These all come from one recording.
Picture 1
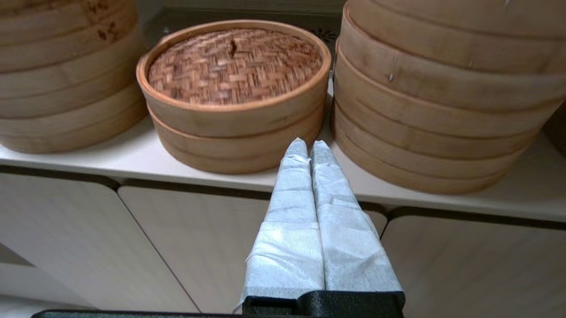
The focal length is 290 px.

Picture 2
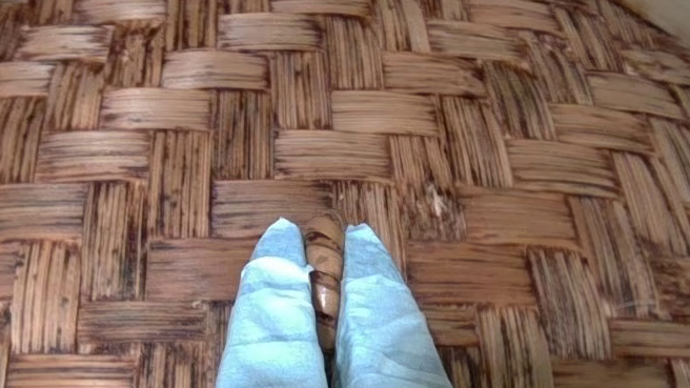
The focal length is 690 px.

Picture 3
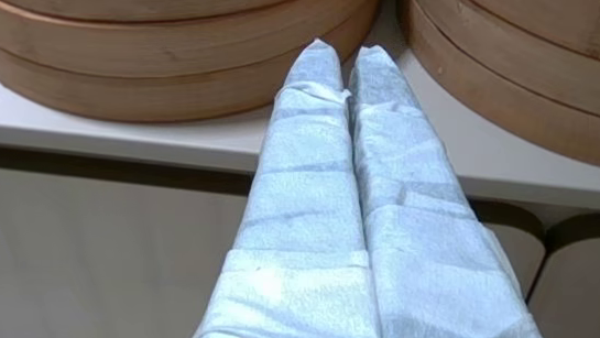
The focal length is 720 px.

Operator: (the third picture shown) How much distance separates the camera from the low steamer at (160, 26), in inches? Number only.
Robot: 13.2
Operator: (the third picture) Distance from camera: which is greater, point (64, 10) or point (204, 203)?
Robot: point (204, 203)
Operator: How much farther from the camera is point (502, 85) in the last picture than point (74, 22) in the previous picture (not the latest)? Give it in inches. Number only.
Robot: 7.2
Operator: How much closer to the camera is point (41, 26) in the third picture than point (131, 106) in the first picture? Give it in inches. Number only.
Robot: 4.3
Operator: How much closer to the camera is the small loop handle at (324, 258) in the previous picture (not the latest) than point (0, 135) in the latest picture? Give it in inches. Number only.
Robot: 9.7
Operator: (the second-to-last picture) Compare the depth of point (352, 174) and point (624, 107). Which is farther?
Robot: point (624, 107)
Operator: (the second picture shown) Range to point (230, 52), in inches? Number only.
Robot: 6.8
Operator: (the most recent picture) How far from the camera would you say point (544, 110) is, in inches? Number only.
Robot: 14.1
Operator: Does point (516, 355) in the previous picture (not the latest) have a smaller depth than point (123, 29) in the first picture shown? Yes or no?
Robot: yes
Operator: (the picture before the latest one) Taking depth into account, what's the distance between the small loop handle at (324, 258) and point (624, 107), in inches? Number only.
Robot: 3.5
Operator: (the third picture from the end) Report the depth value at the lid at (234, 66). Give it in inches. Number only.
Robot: 14.8
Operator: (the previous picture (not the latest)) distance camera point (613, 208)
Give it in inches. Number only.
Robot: 6.3
